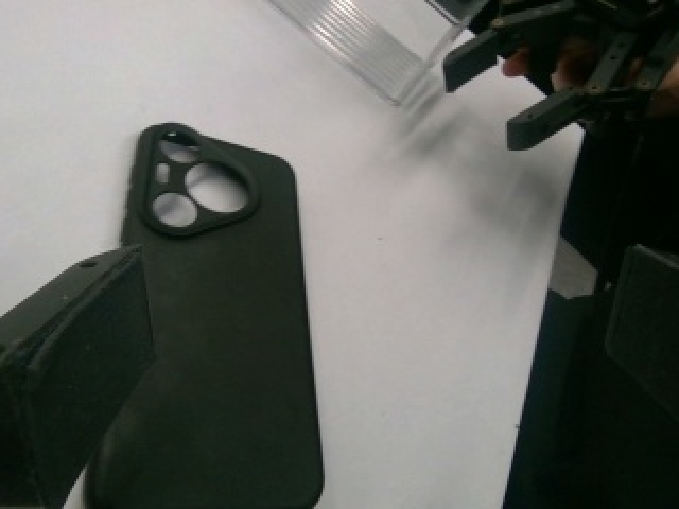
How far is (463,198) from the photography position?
32.4cm

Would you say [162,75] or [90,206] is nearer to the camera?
[90,206]

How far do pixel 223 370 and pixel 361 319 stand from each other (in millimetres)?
78

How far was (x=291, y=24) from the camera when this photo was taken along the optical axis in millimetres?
333

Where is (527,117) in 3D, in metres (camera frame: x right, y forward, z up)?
(0.100, 0.247, 0.073)

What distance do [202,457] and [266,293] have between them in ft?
0.220

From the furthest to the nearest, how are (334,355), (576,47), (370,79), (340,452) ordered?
(370,79) > (576,47) > (334,355) > (340,452)

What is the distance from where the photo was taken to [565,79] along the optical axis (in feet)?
0.982

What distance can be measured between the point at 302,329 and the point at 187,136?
10.6 centimetres

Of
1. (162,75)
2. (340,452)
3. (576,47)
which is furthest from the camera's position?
(576,47)

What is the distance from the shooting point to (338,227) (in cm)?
24.8

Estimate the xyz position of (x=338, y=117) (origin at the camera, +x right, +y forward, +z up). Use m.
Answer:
(-0.001, 0.301, 0.089)

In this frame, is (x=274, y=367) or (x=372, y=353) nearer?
(x=274, y=367)

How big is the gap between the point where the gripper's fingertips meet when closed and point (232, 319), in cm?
8.5

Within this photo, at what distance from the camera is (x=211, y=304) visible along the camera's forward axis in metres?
0.176

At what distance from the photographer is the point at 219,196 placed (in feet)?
0.692

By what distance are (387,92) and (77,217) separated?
24.1cm

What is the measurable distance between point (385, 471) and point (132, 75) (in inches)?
8.81

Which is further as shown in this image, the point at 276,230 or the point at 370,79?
the point at 370,79

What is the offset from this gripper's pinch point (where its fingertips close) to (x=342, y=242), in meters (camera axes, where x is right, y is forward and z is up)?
(-0.006, 0.132, 0.008)

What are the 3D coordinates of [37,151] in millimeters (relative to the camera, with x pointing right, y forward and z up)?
(-124, 185, 42)

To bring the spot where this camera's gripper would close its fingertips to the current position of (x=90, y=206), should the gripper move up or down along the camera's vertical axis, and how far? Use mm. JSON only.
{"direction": "up", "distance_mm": 21}

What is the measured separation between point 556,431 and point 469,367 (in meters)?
0.067

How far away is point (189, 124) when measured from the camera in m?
0.235

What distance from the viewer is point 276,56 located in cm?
30.4

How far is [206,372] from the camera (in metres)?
0.162

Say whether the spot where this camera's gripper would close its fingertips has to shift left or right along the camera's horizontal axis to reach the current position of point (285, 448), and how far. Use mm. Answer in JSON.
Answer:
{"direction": "left", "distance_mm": 27}
